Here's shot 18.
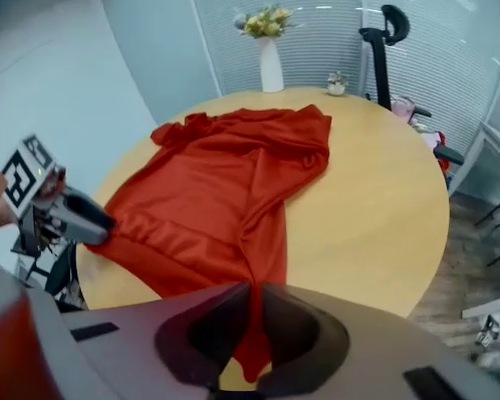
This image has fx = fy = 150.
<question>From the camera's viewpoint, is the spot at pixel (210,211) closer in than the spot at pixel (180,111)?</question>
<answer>yep</answer>
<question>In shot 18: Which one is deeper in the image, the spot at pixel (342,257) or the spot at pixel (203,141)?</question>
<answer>spot at pixel (203,141)</answer>
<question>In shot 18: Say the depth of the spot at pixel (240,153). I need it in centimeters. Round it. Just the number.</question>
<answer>26</answer>
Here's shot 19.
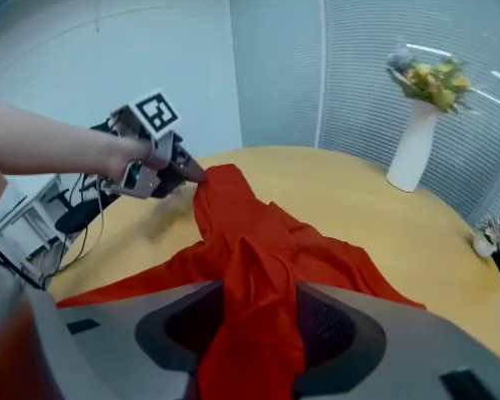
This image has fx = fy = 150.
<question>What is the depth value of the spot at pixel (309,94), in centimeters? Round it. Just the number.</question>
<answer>90</answer>
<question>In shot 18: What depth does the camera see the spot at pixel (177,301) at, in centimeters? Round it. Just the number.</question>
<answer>7</answer>
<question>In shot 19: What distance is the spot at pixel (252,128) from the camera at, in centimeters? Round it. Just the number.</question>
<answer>158</answer>
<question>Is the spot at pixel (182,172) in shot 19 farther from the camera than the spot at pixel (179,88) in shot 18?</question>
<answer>nope</answer>
